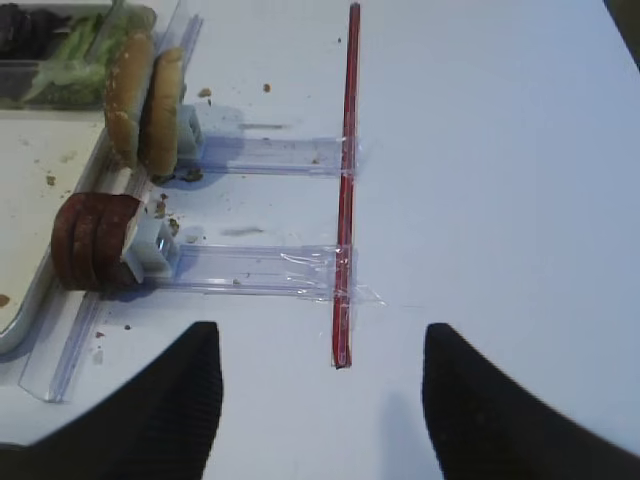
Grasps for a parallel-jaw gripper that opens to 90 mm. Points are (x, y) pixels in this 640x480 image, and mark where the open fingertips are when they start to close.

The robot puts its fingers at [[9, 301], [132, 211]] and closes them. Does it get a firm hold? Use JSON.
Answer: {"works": false, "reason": "finger_hits_object"}

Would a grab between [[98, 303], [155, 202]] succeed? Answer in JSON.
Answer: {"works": true}

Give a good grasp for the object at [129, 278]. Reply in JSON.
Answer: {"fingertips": [[41, 289], [176, 215]]}

